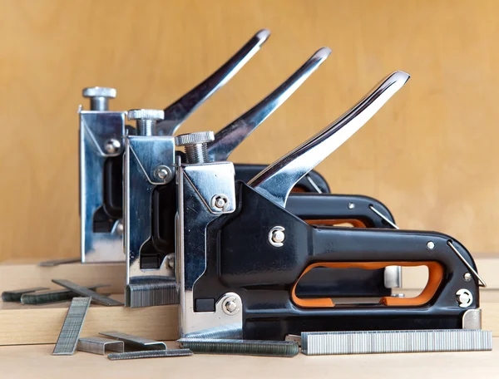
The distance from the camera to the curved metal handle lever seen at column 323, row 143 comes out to 0.65 meters.
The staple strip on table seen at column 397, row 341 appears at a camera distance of 0.62 meters.
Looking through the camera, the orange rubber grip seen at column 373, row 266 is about 0.66 meters away.
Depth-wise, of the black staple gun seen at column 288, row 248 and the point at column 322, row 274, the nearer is the black staple gun seen at column 288, row 248.
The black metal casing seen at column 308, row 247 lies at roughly 0.64 meters from the camera.
